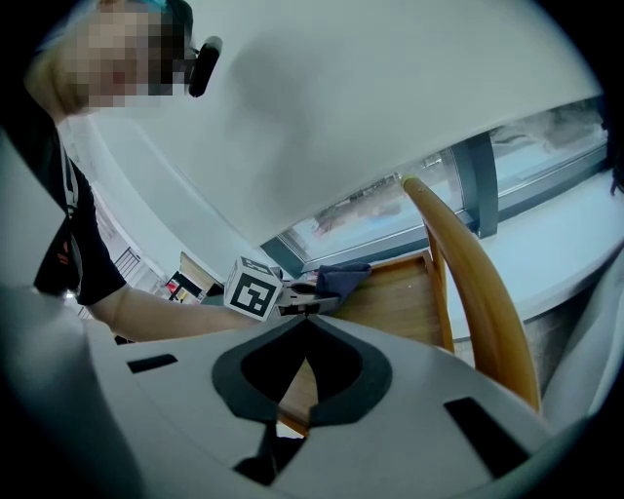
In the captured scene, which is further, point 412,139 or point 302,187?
point 302,187

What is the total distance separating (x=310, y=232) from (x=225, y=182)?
2.225 ft

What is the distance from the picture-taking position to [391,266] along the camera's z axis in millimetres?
257

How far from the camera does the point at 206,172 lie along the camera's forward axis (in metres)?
0.488

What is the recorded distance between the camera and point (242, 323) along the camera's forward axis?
0.653 feet

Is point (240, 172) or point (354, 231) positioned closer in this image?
point (240, 172)

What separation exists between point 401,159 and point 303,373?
473 mm

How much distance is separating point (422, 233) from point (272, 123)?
0.634m

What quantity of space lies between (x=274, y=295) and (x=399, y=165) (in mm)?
370

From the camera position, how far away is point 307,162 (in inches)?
14.03

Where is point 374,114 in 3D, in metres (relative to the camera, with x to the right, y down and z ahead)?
(0.135, -0.273, 0.234)

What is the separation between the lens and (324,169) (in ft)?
1.162

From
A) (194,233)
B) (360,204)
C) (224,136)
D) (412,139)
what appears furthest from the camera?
(360,204)

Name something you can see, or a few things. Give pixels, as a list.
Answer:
- curved light-wood rail [467, 283]

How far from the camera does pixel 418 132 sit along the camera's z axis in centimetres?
22.3

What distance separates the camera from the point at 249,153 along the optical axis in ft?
1.270

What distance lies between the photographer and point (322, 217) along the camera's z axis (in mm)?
1034

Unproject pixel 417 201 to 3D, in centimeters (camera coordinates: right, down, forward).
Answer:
(12.6, -5.1, 14.7)
